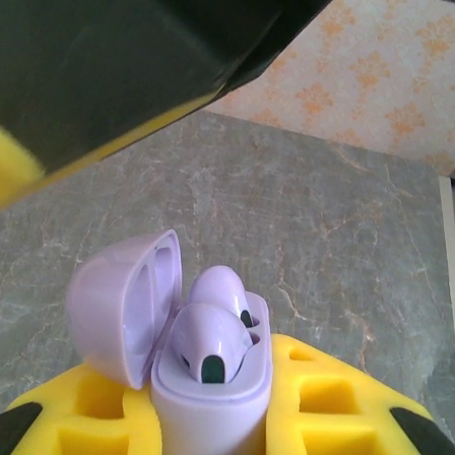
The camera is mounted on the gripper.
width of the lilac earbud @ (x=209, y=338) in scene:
0.5 inches.
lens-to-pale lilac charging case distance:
2.4 inches.
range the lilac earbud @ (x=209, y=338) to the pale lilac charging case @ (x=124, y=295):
0.6 inches.
